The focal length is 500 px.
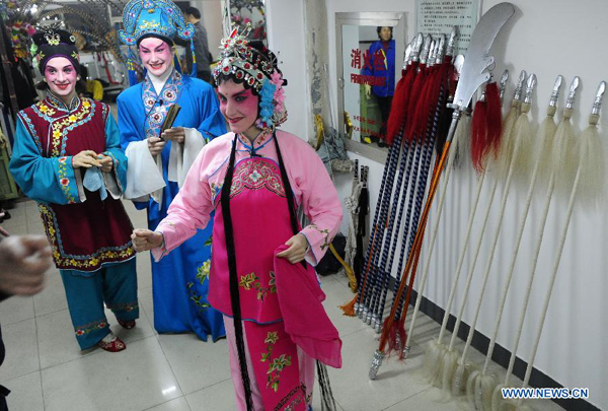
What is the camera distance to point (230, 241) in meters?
1.61

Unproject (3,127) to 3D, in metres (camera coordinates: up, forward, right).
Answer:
(0.74, 4.77, -2.86)

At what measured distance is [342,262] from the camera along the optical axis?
3.18 metres

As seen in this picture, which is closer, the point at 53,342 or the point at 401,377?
the point at 401,377

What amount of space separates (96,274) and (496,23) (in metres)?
2.15

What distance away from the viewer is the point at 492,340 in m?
2.01

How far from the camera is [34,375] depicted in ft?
8.15

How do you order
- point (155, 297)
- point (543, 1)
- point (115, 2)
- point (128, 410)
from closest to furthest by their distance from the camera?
1. point (543, 1)
2. point (128, 410)
3. point (155, 297)
4. point (115, 2)

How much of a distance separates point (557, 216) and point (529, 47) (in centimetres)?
66

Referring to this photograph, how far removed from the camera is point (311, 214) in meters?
1.67

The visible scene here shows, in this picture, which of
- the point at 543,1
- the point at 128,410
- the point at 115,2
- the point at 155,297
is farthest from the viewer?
the point at 115,2

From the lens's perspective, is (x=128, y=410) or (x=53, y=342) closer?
(x=128, y=410)

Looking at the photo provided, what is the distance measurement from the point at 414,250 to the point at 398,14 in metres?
1.18

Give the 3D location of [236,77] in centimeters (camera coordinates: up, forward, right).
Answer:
(39, 152, -20)

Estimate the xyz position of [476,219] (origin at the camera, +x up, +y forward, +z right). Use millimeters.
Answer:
(-66, 2334, 805)

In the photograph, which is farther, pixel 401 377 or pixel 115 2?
pixel 115 2

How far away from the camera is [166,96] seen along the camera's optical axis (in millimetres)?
2400

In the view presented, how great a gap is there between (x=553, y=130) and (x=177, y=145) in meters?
1.63

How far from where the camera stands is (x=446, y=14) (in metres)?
2.20

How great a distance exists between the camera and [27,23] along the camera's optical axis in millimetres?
4520

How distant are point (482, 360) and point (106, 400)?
1762mm

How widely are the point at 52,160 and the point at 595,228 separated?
2.22 metres

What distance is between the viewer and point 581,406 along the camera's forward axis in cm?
199
